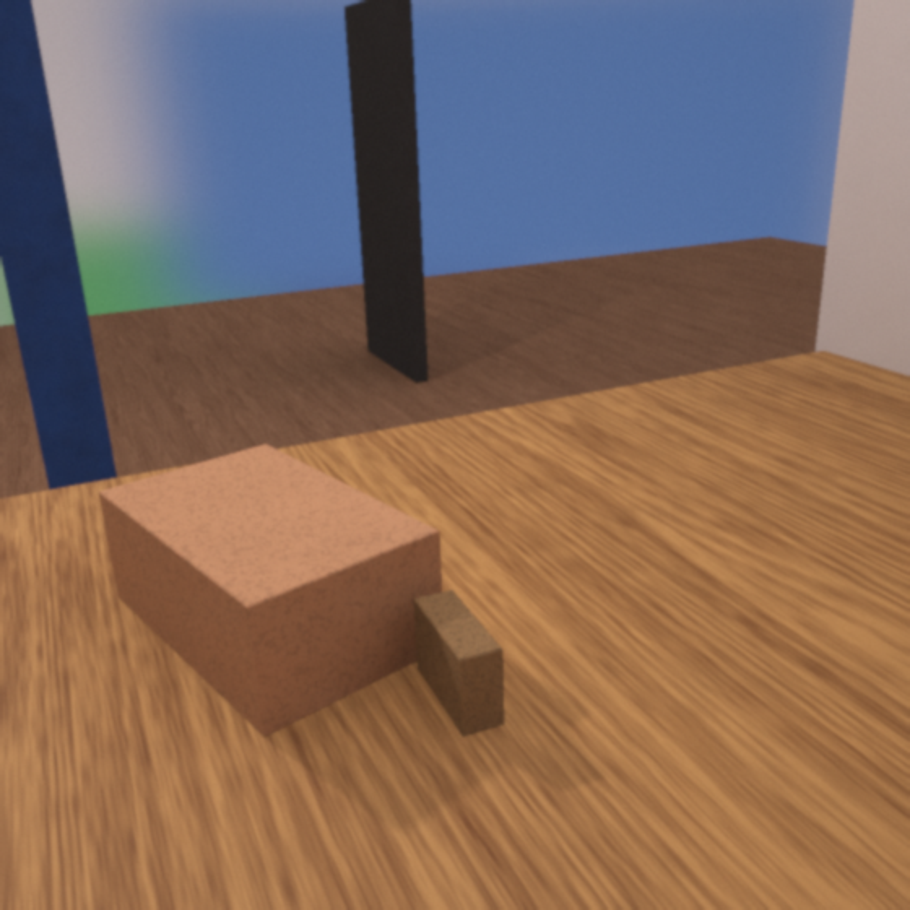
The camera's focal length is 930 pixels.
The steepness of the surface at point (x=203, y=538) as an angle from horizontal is 0°.
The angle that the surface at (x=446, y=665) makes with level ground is 90°.
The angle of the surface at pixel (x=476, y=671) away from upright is 0°.
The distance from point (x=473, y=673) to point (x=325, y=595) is 8 cm.
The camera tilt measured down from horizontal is 21°.
